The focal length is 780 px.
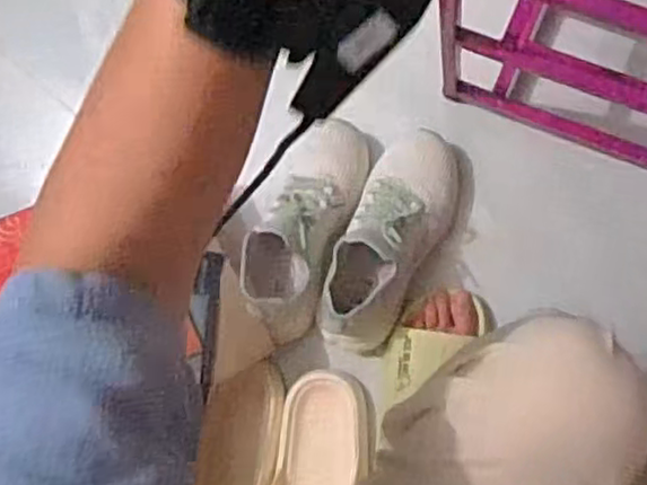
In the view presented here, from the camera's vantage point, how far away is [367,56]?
307 mm

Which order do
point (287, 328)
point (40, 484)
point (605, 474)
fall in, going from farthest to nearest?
point (287, 328) > point (605, 474) > point (40, 484)

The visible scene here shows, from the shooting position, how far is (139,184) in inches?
12.00

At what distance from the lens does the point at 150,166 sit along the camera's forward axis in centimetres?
30.4

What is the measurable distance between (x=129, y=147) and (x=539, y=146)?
0.72 m

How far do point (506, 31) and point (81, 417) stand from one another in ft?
1.83

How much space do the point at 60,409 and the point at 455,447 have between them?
23.2cm

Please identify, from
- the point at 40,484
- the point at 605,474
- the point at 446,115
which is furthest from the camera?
the point at 446,115

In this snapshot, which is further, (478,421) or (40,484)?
(478,421)

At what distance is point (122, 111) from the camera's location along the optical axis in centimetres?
30.3

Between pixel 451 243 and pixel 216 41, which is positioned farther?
pixel 451 243

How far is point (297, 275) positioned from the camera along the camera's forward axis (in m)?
0.87

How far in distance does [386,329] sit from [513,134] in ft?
0.94

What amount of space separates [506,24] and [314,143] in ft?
0.85

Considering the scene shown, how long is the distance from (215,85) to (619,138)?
2.261ft

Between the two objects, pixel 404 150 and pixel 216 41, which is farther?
pixel 404 150

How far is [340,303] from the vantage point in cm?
79.0

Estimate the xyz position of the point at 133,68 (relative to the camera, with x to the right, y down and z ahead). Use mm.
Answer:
(-72, -66, 300)

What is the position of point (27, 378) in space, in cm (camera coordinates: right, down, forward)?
(-10.9, 5.0, 29.2)

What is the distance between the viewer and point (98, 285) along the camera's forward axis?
1.001 feet

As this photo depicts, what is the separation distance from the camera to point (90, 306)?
30.3 centimetres

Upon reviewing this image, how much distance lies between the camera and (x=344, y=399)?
2.886ft

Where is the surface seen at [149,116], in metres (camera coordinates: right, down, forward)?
(-0.067, -0.048, 0.302)
